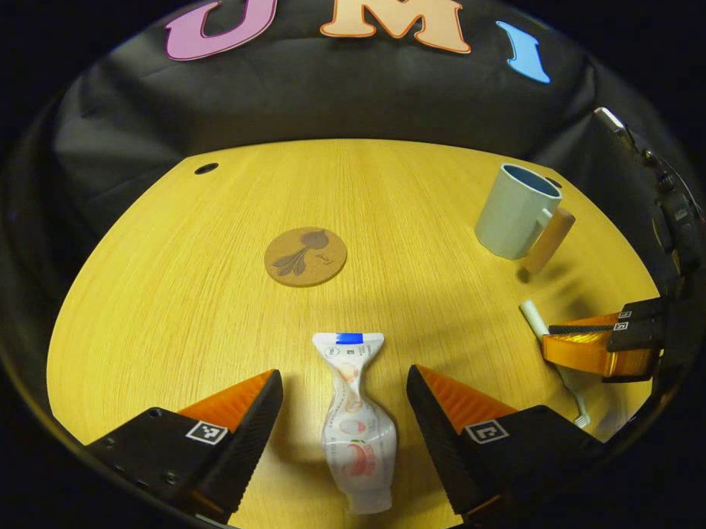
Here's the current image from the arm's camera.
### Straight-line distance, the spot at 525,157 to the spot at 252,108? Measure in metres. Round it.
It comes to 0.66 m.

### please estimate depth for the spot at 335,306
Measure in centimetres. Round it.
Roughly 18 cm.

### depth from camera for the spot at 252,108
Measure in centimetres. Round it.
About 38 cm.

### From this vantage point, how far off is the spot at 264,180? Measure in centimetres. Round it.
It's roughly 32 cm from the lens.

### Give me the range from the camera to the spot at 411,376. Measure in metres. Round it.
The spot at 411,376 sits about 0.13 m away.

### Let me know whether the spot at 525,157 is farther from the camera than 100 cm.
no

